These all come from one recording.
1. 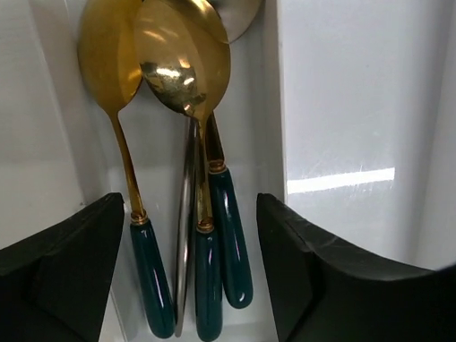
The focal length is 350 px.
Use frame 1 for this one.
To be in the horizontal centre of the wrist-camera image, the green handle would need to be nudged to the right.
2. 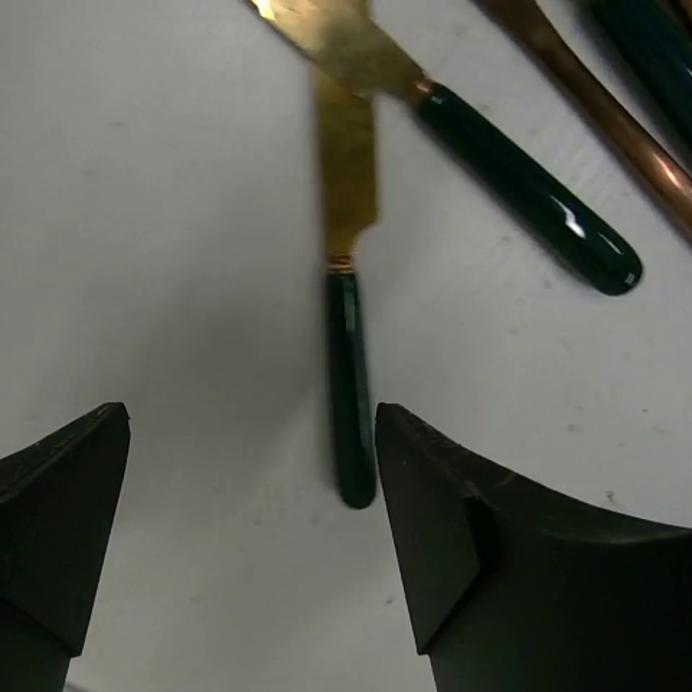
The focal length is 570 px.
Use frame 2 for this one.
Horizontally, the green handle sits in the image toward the right.
